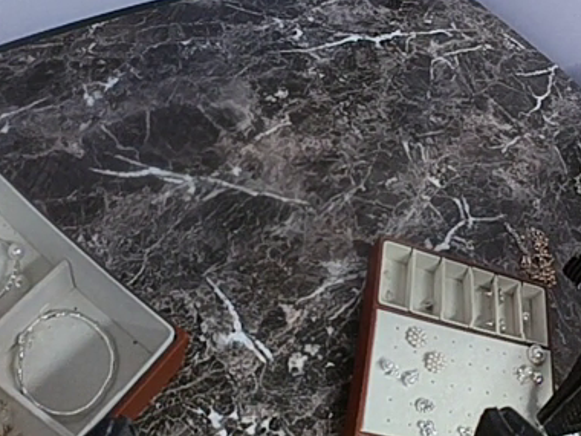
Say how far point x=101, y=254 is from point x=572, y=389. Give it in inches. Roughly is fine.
13
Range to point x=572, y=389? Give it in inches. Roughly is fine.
12
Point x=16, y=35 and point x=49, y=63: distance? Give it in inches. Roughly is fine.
3
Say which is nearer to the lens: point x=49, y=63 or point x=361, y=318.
point x=361, y=318
